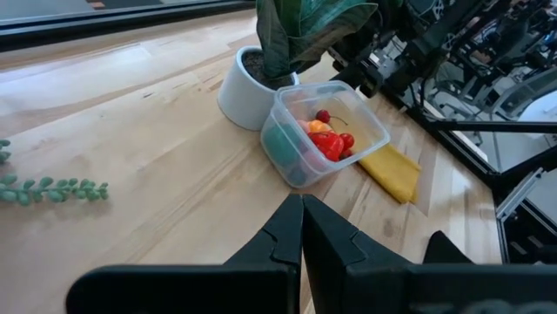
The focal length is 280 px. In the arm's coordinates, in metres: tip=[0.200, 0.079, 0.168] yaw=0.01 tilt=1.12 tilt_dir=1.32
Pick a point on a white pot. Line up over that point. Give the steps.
White pot: pixel (246, 98)
Where the gripper would land: (184, 311)
Error right in the picture ≈ 0.013 m
Error up in the picture ≈ 0.238 m
Picture right, in the arm's axes = (cos(yaw), sin(yaw)) = (cos(0.01), sin(0.01)) = (1.000, 0.010)
Picture up, in the arm's axes = (-sin(yaw), cos(yaw)) = (-0.010, 1.000)
Move = error right × picture right + error up × picture up = 0.013 × (1.000, 0.010) + 0.238 × (-0.010, 1.000) = (0.011, 0.238) m
New position = tip + move = (0.200, 0.079) + (0.011, 0.238) = (0.211, 0.317) m
Distance to move = √(0.011² + 0.238²) = 0.238 m
Lined up before the move (within 0.02 m)? 0.238 ≥ 0.02, so no
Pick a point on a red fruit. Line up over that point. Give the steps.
Red fruit: pixel (324, 117)
Where the gripper would land: (184, 311)
Error right in the picture ≈ 0.154 m
Error up in the picture ≈ 0.297 m
Picture right, in the arm's axes = (cos(yaw), sin(yaw)) = (cos(0.01), sin(0.01)) = (1.000, 0.010)
Picture up, in the arm's axes = (-sin(yaw), cos(yaw)) = (-0.010, 1.000)
Move = error right × picture right + error up × picture up = 0.154 × (1.000, 0.010) + 0.297 × (-0.010, 1.000) = (0.151, 0.299) m
New position = tip + move = (0.200, 0.079) + (0.151, 0.299) = (0.351, 0.378) m
Distance to move = √(0.151² + 0.299²) = 0.335 m
Lined up before the move (within 0.02 m)? 0.335 ≥ 0.02, so no
